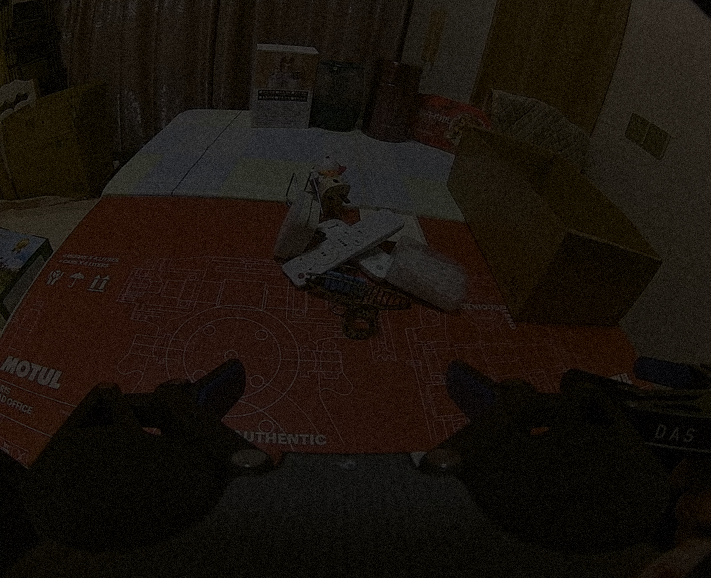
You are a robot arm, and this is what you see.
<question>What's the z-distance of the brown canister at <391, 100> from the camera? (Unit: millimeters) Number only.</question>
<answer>651</answer>
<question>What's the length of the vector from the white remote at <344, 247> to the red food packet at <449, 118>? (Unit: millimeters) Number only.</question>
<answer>555</answer>
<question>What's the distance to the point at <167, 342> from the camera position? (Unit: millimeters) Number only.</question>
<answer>257</answer>
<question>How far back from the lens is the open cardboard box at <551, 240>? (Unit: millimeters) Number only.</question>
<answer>288</answer>
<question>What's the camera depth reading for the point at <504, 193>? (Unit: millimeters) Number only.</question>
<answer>379</answer>
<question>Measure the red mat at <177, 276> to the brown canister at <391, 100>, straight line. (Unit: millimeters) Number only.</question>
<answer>585</answer>
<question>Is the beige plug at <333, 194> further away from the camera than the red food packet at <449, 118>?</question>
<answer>no</answer>
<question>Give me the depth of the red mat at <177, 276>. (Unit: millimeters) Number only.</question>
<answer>317</answer>
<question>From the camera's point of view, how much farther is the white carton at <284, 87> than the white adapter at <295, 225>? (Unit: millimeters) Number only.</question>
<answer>277</answer>
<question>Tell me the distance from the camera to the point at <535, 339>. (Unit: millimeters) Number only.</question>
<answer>335</answer>
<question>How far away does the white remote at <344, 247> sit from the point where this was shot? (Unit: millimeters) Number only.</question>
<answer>353</answer>
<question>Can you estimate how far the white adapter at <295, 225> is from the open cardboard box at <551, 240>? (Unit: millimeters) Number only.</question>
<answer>261</answer>
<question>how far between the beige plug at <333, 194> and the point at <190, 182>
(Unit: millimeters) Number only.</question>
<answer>227</answer>
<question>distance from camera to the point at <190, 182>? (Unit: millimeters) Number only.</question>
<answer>457</answer>
